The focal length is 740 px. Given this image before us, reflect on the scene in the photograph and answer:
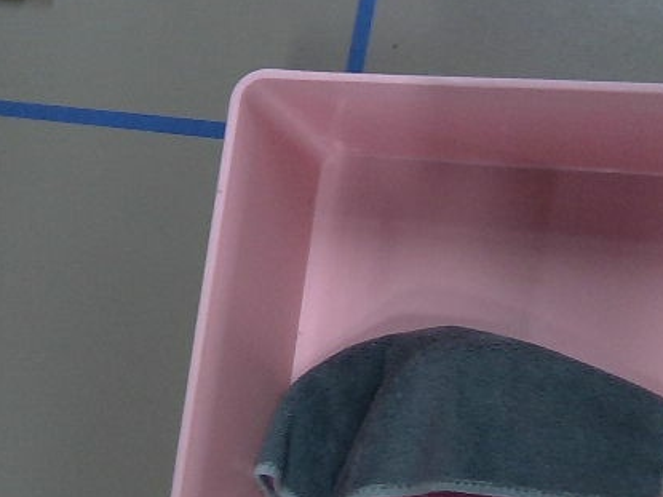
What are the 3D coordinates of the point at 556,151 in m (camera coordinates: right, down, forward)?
(0.109, -0.047, 0.357)

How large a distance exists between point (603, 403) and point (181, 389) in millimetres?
232

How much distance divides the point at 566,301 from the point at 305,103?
0.164m

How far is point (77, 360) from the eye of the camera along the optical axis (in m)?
0.452

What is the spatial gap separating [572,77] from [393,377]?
0.600 ft

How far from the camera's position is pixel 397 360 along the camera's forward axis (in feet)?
1.212

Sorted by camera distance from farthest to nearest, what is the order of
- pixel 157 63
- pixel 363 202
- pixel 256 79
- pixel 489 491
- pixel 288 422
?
pixel 157 63 → pixel 363 202 → pixel 288 422 → pixel 489 491 → pixel 256 79

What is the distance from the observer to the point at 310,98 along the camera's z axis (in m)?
0.337

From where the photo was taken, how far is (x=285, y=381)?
39.7cm

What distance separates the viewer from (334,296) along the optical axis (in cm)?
40.5

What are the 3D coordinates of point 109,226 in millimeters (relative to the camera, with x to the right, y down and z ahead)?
(-136, -14, 456)

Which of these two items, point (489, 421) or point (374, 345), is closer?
point (489, 421)

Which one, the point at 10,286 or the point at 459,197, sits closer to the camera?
the point at 459,197

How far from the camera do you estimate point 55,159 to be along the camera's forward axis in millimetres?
473

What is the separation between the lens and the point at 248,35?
1.458 ft

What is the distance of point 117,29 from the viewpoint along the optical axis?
471mm

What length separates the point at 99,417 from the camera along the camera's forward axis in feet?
1.453

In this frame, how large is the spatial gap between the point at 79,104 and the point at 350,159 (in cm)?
18.5

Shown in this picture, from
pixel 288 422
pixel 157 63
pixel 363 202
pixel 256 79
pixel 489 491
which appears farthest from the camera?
pixel 157 63

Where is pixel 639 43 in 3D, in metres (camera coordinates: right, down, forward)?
(0.159, -0.105, 0.379)

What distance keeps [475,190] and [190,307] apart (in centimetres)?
17.7

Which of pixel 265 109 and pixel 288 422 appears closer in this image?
pixel 265 109

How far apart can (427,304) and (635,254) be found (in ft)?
0.352
